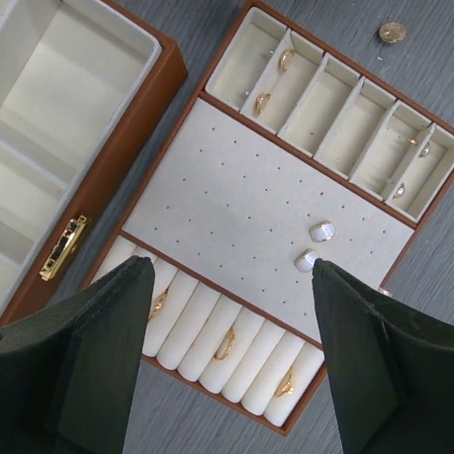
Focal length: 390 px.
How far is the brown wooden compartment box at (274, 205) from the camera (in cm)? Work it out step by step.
Physical size ~ 21.0 cm
Edges: (167, 372), (363, 69)
Apparent size = sqrt((363 - 167)**2 + (372 - 69)**2) = 361 px
Depth = focal length * physical size / apparent size = 390 * 21.0 / 361 = 22.7 cm
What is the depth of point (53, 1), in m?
0.218
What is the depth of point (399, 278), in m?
0.255
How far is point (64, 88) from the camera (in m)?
0.231
